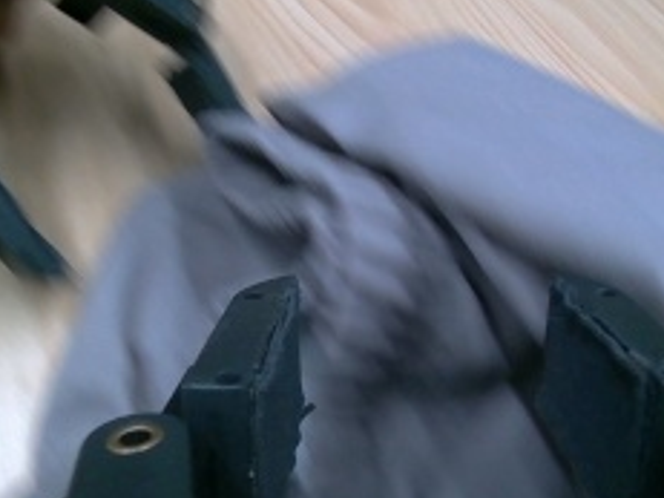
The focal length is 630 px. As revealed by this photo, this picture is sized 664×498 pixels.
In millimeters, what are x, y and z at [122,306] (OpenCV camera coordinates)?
(-64, 18, 194)

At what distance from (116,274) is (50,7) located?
14.9 cm

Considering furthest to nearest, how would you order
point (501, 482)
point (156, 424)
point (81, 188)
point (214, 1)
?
point (214, 1), point (81, 188), point (501, 482), point (156, 424)

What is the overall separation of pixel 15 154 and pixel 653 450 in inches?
9.01

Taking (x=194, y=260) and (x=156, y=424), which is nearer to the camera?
(x=156, y=424)

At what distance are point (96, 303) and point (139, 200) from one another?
0.145 feet

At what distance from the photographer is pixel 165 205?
22.2 cm

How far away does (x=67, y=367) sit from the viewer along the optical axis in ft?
0.60

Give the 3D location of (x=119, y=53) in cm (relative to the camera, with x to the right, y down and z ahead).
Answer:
(-8.8, -8.1, 27.0)

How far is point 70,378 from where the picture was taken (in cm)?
18.1

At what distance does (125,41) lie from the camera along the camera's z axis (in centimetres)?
27.5

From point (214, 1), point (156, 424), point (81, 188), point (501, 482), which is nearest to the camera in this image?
point (156, 424)

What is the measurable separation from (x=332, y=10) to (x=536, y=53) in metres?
0.10

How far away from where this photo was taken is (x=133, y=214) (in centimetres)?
21.8

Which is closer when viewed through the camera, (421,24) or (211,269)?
(211,269)

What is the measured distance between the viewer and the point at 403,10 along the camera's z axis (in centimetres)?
31.3

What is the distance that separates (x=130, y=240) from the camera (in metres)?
0.21

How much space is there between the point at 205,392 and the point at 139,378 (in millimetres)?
121

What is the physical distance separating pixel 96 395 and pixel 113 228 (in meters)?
0.06

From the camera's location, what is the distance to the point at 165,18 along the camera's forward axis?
0.20 metres

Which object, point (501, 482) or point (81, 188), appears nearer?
point (501, 482)

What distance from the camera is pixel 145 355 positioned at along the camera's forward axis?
0.18 m

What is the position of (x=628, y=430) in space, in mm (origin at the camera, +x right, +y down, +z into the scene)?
(36, 22, 72)
